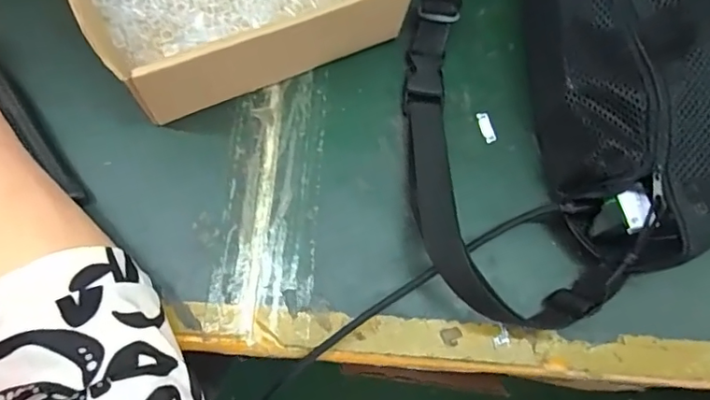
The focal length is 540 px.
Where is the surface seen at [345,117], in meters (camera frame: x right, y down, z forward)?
(-0.007, -0.061, 0.395)

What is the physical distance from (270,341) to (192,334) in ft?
0.162

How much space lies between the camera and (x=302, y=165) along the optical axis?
0.380 meters

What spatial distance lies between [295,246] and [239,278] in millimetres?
42

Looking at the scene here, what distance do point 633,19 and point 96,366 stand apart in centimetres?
38.7

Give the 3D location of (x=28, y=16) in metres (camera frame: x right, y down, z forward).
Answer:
(-0.232, -0.130, 0.381)

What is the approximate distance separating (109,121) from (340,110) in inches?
6.37

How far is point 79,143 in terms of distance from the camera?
0.367m

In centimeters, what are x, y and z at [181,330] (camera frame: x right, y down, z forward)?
(-11.0, 8.2, 33.9)

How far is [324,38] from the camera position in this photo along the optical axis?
1.187ft

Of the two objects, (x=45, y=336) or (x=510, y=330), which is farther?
(x=510, y=330)

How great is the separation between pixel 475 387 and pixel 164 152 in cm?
56.0

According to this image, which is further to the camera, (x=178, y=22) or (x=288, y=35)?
(x=178, y=22)

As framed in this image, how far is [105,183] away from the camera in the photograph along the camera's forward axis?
1.191 ft

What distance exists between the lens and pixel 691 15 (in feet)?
1.168

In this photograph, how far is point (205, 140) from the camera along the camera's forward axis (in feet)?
1.242

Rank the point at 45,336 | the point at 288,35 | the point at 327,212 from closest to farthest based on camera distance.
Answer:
the point at 45,336 < the point at 288,35 < the point at 327,212

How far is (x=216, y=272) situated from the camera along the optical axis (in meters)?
0.353

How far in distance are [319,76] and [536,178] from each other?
178 millimetres

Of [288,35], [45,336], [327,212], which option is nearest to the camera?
[45,336]

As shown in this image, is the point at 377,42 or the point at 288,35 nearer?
the point at 288,35

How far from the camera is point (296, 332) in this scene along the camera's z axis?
35.0 centimetres

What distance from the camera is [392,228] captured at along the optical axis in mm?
377
